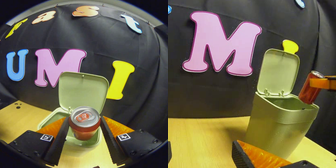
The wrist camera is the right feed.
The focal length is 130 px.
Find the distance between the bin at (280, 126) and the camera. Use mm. 364
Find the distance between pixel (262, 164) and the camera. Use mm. 92
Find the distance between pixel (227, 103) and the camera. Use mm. 661
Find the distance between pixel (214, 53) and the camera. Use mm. 529
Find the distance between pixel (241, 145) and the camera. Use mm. 131
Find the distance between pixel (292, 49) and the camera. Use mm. 808
